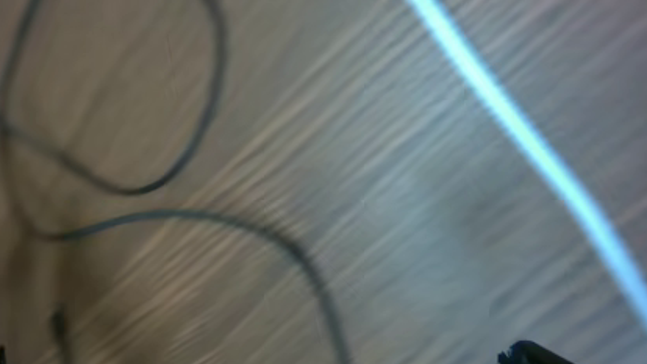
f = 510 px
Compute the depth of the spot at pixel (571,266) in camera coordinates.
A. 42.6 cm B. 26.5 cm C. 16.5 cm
B
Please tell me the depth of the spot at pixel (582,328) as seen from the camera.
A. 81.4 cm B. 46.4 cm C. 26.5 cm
C
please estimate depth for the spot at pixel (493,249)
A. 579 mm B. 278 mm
B
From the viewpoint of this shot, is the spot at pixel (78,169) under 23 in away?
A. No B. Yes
B
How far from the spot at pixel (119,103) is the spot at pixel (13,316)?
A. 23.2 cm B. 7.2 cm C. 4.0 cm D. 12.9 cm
A
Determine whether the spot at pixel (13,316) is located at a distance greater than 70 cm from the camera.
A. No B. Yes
A
